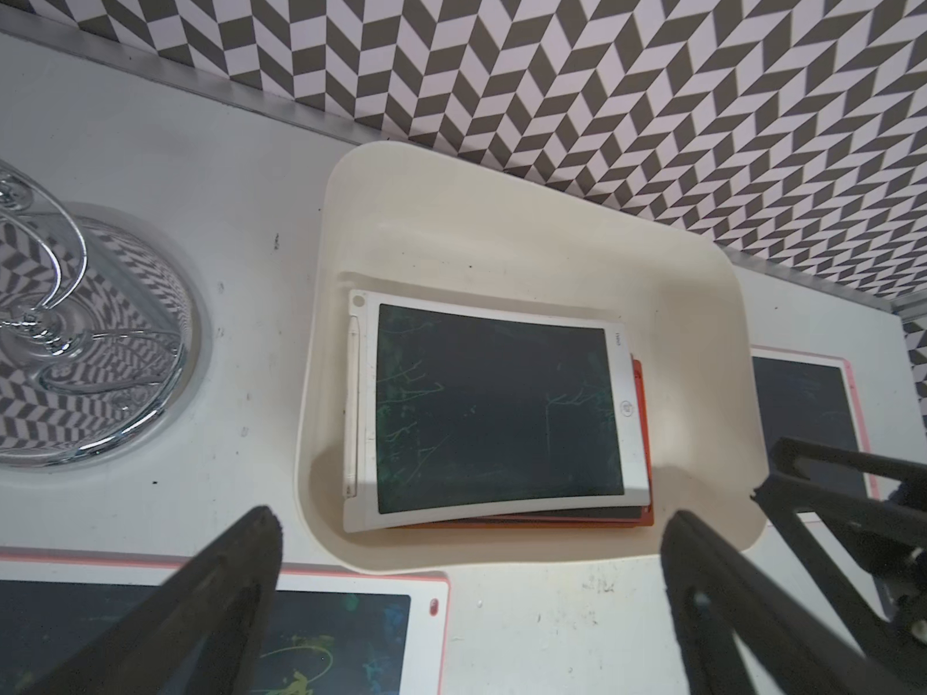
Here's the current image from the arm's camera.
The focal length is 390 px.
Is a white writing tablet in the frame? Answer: yes
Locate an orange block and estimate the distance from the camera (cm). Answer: The camera can't see the orange block from here.
